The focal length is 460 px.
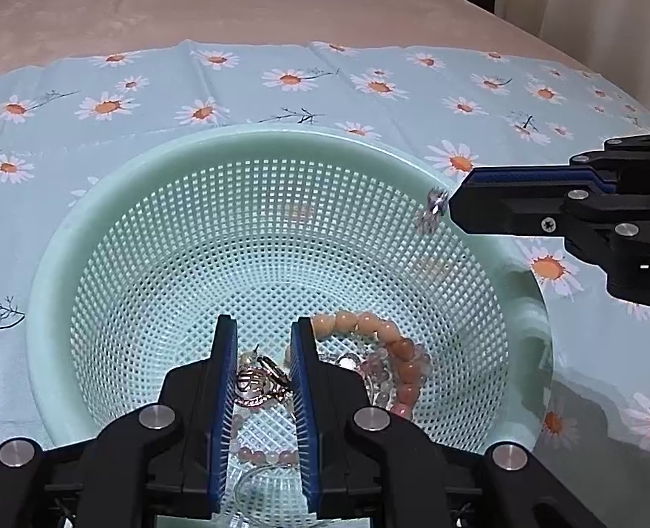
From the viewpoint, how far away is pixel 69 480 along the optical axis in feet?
0.21

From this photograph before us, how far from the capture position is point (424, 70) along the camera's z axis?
0.55 m

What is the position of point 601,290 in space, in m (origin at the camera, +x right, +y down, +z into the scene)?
(0.220, 0.026, 0.313)

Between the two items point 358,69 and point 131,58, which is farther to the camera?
point 358,69

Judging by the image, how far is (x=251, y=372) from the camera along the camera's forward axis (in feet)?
0.70

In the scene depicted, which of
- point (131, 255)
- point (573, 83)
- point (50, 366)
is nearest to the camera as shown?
point (50, 366)

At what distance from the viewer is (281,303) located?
0.25 meters

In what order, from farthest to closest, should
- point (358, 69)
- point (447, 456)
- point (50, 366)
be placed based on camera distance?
1. point (358, 69)
2. point (50, 366)
3. point (447, 456)

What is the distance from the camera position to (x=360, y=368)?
222 millimetres

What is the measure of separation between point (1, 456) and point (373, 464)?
0.07 m

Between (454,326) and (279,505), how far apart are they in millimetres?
119

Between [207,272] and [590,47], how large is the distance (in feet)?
5.11

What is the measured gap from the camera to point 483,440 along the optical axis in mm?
163

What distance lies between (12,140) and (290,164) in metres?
0.28

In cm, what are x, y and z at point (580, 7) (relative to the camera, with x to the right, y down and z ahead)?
(92.1, -83.5, 120.5)

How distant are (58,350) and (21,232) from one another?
16.7 centimetres

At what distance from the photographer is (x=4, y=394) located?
0.18 meters

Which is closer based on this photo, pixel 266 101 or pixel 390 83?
pixel 266 101

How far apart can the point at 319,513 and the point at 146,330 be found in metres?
0.17

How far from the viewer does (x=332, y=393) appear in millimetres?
95

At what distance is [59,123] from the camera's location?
13.86 inches

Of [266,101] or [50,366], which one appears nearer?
[50,366]

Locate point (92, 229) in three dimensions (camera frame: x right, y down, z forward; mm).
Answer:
(-96, -13, 172)
